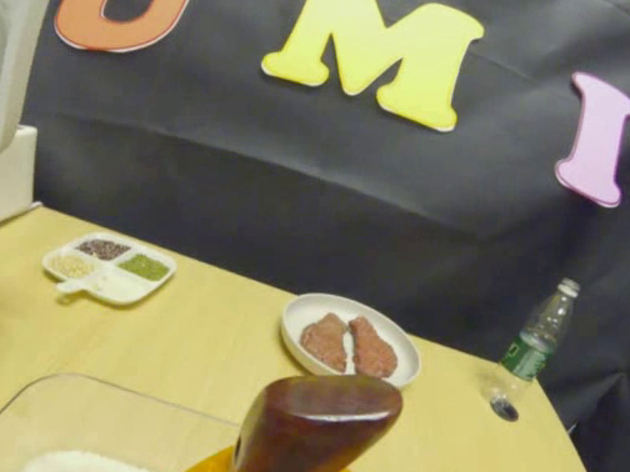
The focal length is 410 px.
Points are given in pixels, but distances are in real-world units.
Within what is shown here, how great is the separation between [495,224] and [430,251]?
144 mm

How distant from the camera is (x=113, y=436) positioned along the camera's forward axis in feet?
0.81

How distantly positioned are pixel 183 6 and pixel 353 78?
0.35 m

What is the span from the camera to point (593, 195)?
0.68 meters

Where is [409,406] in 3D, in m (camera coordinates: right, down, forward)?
(0.119, 0.225, 0.429)

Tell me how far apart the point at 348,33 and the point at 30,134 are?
1.881 feet

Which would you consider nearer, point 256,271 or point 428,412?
point 428,412

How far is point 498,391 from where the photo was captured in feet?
1.68

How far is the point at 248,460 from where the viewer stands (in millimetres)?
77

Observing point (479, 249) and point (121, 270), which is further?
point (479, 249)

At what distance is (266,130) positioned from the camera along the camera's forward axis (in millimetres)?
670

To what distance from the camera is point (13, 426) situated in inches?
8.17

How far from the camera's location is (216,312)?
0.50m

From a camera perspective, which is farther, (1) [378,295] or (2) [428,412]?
(1) [378,295]

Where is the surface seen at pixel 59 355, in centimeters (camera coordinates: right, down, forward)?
(-24.8, 12.5, 31.5)

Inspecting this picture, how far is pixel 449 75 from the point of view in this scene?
660 mm

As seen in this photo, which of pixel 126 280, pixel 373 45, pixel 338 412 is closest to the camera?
pixel 338 412

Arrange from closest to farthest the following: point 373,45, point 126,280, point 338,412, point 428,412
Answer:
point 338,412 → point 428,412 → point 126,280 → point 373,45

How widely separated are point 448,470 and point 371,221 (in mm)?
479

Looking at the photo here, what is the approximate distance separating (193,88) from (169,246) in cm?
33.6

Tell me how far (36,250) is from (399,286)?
0.62 meters

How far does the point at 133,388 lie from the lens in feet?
1.03

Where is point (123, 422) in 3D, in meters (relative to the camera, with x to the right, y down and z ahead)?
(-0.156, 0.171, 0.267)
